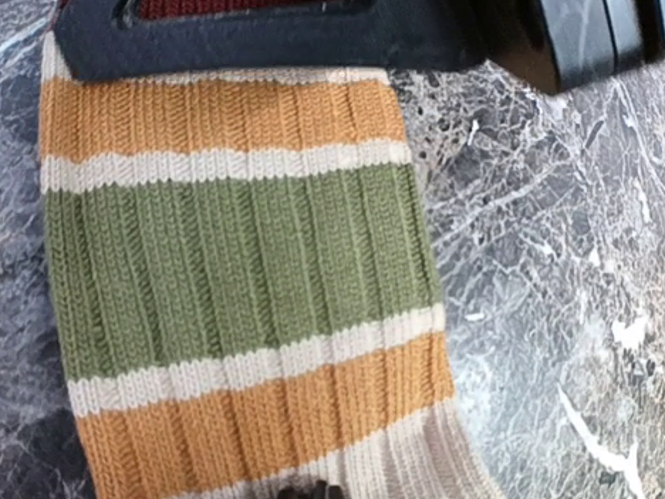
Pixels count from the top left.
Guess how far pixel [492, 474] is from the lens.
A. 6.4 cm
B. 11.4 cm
B
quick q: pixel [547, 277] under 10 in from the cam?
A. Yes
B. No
A
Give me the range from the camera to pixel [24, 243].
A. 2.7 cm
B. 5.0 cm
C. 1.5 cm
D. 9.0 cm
D
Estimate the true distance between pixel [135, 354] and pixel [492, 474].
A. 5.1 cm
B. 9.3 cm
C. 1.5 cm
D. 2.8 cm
B
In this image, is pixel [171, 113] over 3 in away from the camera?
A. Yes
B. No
A
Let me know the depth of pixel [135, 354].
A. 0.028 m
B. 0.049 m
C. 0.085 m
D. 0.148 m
C
